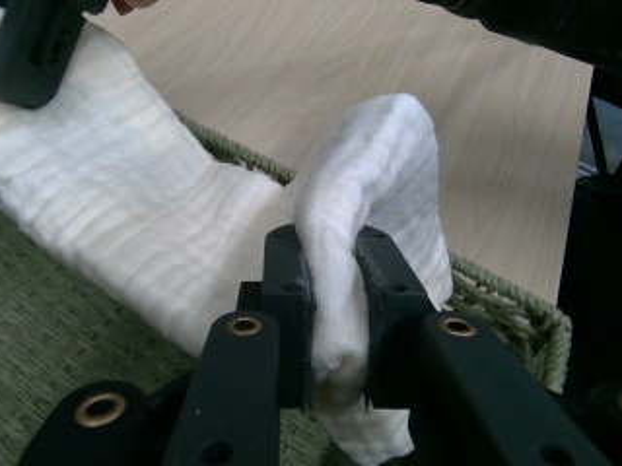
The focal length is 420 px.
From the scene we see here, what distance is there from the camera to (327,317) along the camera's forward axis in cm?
8.8

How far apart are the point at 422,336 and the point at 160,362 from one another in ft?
0.680

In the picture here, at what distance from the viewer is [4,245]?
26.0 centimetres

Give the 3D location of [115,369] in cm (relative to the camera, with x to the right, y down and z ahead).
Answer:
(-11.1, 7.8, 23.4)

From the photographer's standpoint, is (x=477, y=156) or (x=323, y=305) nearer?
(x=323, y=305)

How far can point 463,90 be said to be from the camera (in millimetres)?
450

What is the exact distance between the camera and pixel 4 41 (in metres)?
0.113

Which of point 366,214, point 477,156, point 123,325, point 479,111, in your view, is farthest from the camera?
point 479,111

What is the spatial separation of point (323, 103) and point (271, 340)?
35.8cm

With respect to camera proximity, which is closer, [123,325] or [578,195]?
[123,325]

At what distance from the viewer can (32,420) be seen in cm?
21.2

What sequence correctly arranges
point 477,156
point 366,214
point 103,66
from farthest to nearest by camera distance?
point 477,156 > point 103,66 > point 366,214

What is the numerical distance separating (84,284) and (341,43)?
358mm

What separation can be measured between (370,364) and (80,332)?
218 millimetres

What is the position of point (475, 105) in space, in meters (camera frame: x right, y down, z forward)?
(0.166, -0.129, 0.437)

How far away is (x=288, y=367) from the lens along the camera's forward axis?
8.1 cm

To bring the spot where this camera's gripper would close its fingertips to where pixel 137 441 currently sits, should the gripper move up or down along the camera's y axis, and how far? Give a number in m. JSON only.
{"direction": "down", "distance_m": 0.018}

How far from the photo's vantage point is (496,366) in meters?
0.063

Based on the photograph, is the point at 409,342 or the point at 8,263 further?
the point at 8,263

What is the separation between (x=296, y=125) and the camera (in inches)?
14.75

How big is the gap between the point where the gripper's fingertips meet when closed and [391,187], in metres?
0.030

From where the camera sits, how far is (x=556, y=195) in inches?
15.18

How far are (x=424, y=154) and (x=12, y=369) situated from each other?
0.792 feet

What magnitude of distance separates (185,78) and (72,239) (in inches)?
12.48

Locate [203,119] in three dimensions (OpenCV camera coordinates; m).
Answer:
(-0.093, -0.098, 0.358)

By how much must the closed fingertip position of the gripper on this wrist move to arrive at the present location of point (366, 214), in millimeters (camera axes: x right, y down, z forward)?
(11, -12, 1)

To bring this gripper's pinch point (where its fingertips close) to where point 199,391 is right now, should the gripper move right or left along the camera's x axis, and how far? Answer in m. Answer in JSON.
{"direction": "left", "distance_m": 0.018}
